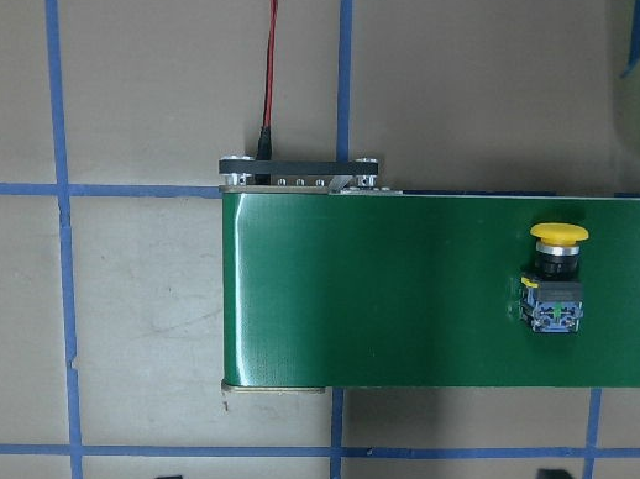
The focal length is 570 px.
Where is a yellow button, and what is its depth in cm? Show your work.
Location: (552, 233)
Edges: (533, 235), (588, 235)
Size in the image = 588 − 533 = 55 px
True size ≈ 3.9 cm
Distance = focal length × true size ÷ size in the image = 570 × 3.9 ÷ 55 = 40.4 cm
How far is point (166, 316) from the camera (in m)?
0.509
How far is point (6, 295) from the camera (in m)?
0.503
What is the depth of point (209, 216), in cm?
49.6
